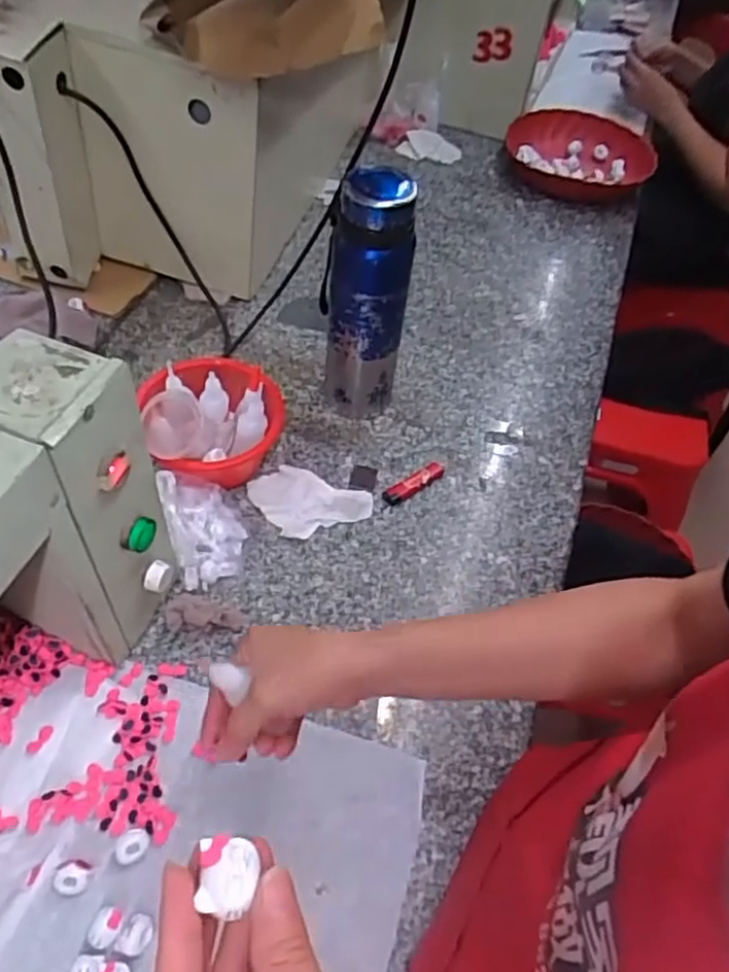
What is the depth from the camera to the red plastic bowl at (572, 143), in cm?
118.2
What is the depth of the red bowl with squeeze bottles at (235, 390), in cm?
74.6
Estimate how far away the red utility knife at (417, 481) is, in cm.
78.1
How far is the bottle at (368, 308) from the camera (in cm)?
74.8
